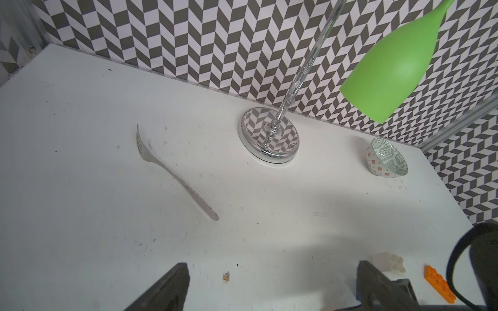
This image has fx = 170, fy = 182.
Input: In which lateral direction, left or right, does the metal fork at (147, 157) sit relative to the gripper?
Output: left
Input: How far forward, along the gripper's axis, is the metal fork at (147, 157) from the tips of the jaws?
Output: 185 mm
